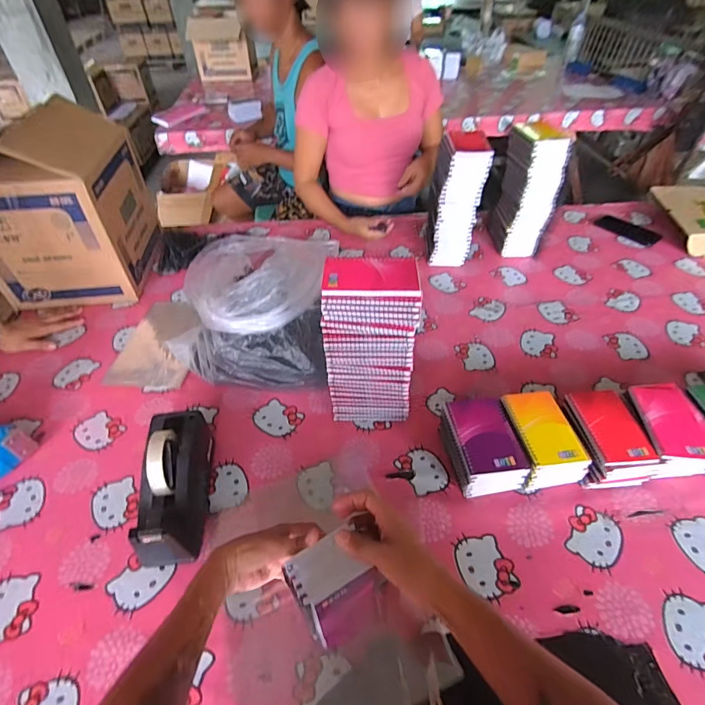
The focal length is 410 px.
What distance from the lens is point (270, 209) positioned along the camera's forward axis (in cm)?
195.7

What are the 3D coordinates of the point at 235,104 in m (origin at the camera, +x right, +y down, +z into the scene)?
(-0.597, -1.267, 2.097)

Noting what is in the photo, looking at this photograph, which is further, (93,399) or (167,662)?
(93,399)

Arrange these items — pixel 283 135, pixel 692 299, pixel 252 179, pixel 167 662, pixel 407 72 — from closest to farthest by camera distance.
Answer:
pixel 167 662 → pixel 692 299 → pixel 407 72 → pixel 283 135 → pixel 252 179

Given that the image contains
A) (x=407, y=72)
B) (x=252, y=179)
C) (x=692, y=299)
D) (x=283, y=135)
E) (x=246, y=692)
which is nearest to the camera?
(x=246, y=692)

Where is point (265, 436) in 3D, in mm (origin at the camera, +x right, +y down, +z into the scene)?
(-154, 149, 724)

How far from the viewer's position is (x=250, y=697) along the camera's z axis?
0.478 meters

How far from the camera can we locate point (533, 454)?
0.610 m

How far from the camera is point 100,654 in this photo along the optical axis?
50.4 cm

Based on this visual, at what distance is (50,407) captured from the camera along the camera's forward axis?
78.5cm

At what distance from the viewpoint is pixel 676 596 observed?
55.0 centimetres

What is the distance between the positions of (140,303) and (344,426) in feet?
2.071

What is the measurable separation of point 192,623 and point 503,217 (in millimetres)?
1094

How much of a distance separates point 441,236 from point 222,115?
1.835 m

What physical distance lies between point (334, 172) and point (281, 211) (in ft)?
1.754

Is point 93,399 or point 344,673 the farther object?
point 93,399

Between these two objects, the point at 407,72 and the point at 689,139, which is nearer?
the point at 407,72

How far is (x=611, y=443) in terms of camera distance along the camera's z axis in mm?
622

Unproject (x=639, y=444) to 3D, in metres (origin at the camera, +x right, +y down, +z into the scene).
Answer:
(0.438, 0.141, 0.626)

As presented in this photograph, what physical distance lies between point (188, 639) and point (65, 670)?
0.241 meters

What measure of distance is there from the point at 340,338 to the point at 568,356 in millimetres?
538

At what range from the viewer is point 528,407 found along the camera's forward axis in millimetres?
669

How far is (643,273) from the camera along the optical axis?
105.6cm
